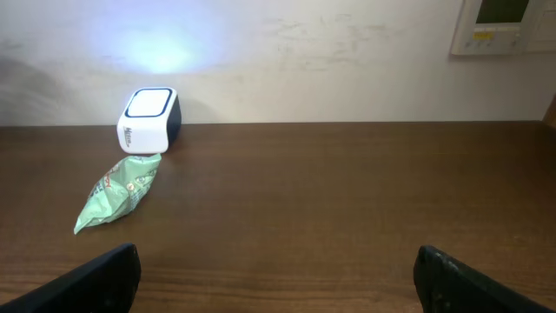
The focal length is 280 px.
Q1. Could you estimate how far the point at (415, 73) is from the camera?
A) 103.8 centimeters
B) 32.2 centimeters
C) 18.0 centimeters
D) 57.9 centimeters
A1. D

Q2. closer to camera: the point at (198, 162) or the point at (222, 235)?
A) the point at (198, 162)
B) the point at (222, 235)
A2. B

Q3. What's the distance from my viewpoint to the point at (79, 68)?
A) 58.5 centimeters
B) 37.8 centimeters
A3. A

